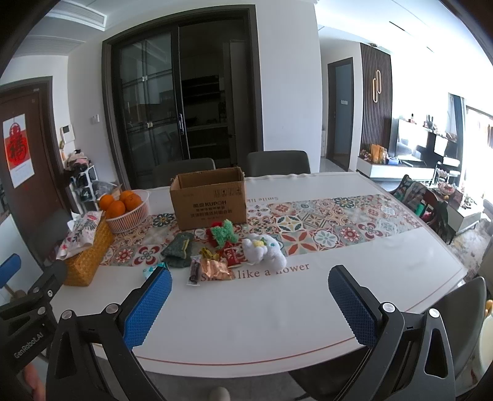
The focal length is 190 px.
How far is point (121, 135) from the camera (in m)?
1.544
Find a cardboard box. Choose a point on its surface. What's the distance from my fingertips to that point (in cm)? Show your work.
Where the fingertips would meet: pixel (251, 264), depth ≈ 12.9 cm
Cardboard box: pixel (204, 198), depth ≈ 56.3 cm
Ahead = object depth - fingertip depth = 56.3 - 12.9 = 43.4 cm
Right of the fingertips ≈ -13.7 cm
Down from the fingertips ≈ -7.9 cm
Total distance = √(ahead² + right² + down²) = √(43.4² + (-13.7)² + (-7.9)²) = 46.2 cm
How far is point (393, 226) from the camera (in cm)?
55.3
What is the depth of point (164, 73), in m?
1.311
